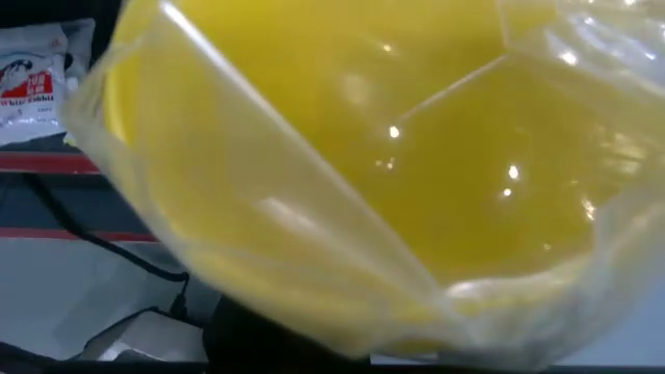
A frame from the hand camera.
Q: Please tell me the depth of the surface at column 17, row 143 as seen from the camera. Report lengths in inches.
A: 24.9 inches from the camera.
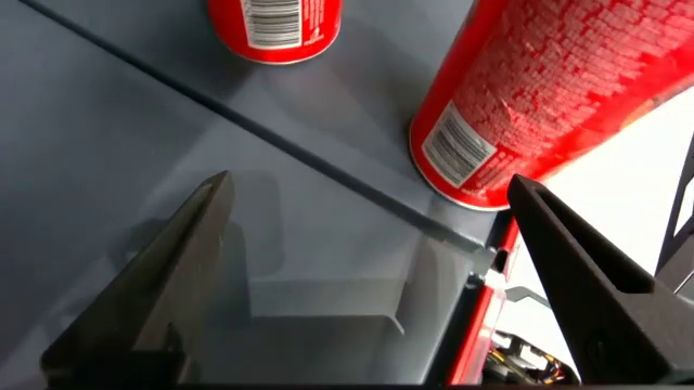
Q: Please tell me the depth of the surface at column 66, row 260 as seen from the camera. Report lengths in inches.
A: 5.5 inches from the camera.
